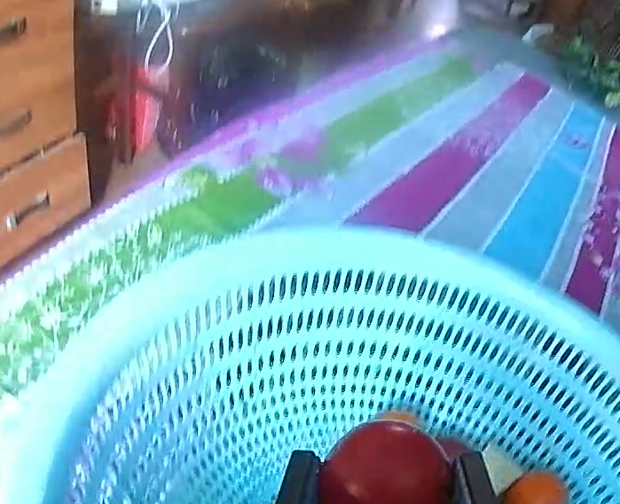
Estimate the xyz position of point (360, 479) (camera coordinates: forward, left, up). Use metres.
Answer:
(0.106, -0.010, -0.047)

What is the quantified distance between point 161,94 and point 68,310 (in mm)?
990

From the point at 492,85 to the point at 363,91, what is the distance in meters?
0.299

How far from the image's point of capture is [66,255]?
397mm

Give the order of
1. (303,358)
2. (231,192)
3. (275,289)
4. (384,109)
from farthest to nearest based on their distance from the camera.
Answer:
(384,109), (231,192), (303,358), (275,289)

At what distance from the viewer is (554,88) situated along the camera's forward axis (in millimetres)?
977

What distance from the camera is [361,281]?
31.4 centimetres

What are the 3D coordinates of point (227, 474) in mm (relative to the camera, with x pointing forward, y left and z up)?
(285, 48, -122)

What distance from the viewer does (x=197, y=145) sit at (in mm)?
550

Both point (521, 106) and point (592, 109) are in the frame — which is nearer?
point (521, 106)

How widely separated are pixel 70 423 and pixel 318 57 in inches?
60.89

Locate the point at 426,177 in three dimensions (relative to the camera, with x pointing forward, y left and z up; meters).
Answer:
(0.588, -0.125, 0.083)

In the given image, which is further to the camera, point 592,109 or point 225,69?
point 225,69

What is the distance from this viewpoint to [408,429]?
113 millimetres

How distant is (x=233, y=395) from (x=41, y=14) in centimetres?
86.8

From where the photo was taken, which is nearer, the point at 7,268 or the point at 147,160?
the point at 7,268

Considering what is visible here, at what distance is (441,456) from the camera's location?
111 mm

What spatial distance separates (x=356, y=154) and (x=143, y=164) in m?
0.926

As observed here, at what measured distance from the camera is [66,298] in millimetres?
366

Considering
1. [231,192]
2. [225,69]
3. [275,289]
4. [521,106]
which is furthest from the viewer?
[225,69]

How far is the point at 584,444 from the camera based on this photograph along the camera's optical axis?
0.295m

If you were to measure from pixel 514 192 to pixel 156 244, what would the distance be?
41.4cm

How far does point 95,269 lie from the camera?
0.391 m
